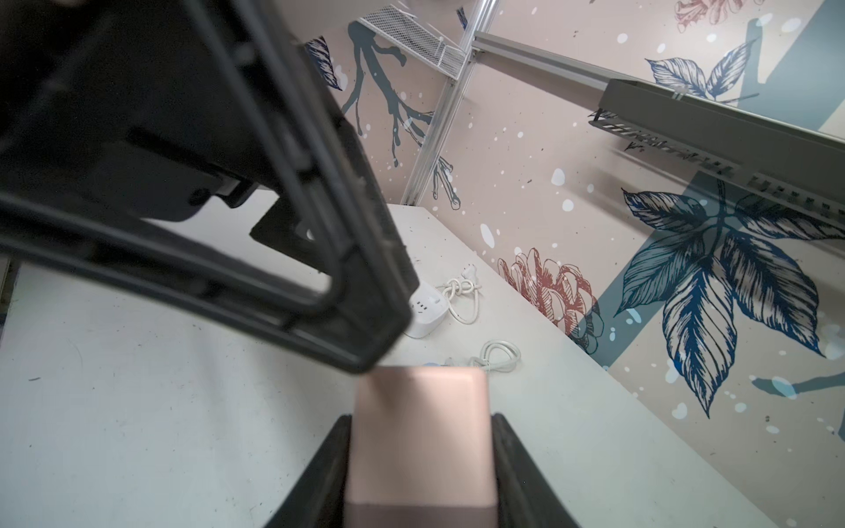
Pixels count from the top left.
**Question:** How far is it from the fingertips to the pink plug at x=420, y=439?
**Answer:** 16 mm

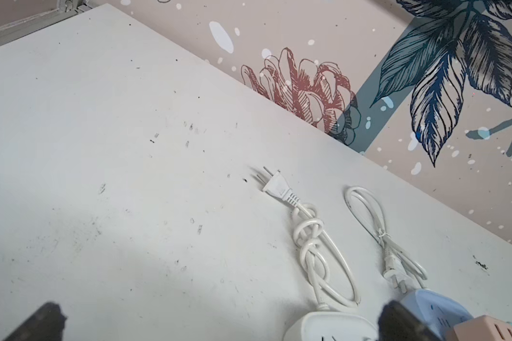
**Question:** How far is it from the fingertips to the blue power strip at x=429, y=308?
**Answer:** 366 mm

